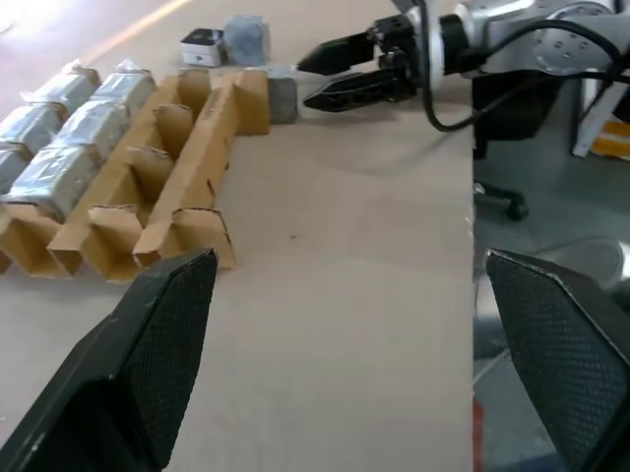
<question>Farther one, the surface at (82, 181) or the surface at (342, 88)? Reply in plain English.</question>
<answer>It would be the surface at (342, 88).</answer>
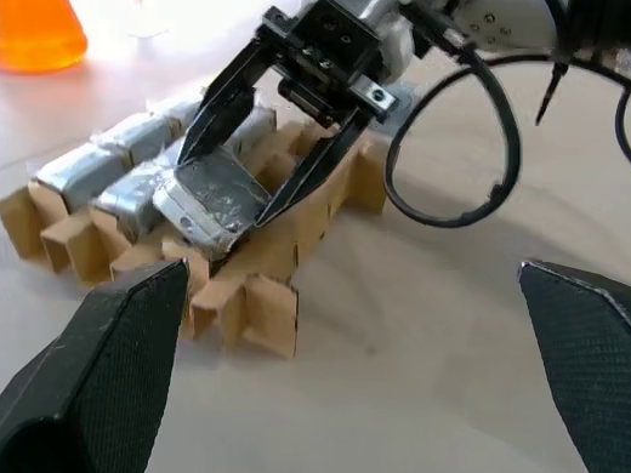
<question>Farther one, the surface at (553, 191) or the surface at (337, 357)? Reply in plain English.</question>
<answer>It would be the surface at (553, 191).</answer>
